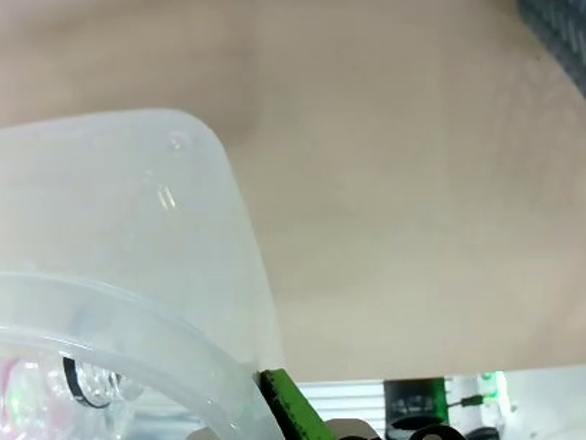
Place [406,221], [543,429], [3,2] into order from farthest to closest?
[543,429] > [406,221] > [3,2]

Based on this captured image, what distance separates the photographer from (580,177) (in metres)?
0.295

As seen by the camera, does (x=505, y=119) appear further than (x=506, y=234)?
No

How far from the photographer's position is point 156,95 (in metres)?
0.282

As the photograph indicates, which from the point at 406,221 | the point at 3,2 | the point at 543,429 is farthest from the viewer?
the point at 543,429

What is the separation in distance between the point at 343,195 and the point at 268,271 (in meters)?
0.080

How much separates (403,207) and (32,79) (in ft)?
0.781

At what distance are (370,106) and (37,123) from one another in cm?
19.9

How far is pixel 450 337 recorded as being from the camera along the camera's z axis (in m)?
0.388

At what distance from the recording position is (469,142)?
289 mm

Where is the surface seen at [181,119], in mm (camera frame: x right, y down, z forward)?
(-63, -58, 289)

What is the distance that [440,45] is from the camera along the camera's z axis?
0.842 ft

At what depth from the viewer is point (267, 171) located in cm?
30.9

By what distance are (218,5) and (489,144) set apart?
0.168 m

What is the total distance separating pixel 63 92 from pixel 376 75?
17.8 cm

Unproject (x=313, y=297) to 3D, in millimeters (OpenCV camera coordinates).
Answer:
(15, 55, 369)

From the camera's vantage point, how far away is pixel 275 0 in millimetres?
248

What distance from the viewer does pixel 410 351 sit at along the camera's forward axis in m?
0.400

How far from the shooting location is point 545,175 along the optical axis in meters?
0.297

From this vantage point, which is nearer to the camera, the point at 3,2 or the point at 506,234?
the point at 3,2

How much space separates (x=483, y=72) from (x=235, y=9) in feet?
0.439

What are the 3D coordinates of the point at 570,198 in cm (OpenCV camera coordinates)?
(17.9, -1.8, 30.5)
